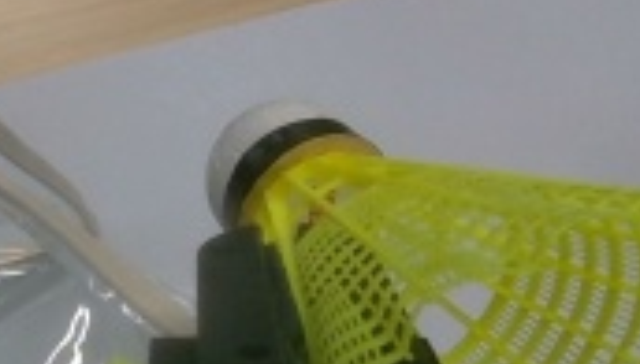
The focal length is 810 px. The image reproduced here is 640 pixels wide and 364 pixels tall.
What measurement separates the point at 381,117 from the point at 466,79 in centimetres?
7.5

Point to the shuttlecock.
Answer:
[511,302]

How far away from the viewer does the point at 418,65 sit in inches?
21.01

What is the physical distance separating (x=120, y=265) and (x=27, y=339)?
0.672 feet

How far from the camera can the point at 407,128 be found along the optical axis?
501 millimetres

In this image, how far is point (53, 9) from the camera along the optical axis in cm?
48.7

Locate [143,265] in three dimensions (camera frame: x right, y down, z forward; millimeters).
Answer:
(-88, 41, 390)

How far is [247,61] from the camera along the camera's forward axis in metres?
0.487

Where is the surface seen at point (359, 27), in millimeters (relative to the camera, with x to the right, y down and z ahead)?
(22, -98, 535)

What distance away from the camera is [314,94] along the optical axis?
1.609 ft

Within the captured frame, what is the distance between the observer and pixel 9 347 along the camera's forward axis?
1.121 ft

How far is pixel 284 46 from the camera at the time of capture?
50.3cm

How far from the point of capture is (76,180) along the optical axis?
404mm
